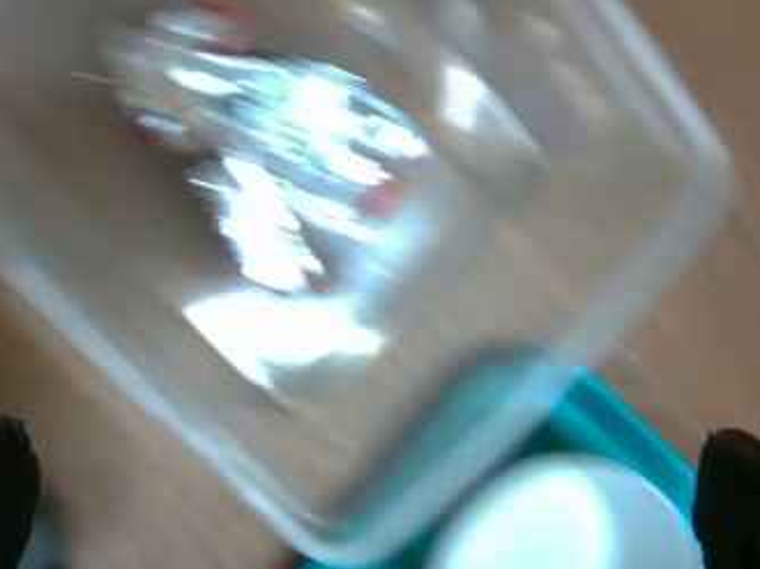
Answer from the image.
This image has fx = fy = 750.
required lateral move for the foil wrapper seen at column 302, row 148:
left
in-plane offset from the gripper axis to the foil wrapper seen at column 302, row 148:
left 2 cm and down 4 cm
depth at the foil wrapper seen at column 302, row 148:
29 cm
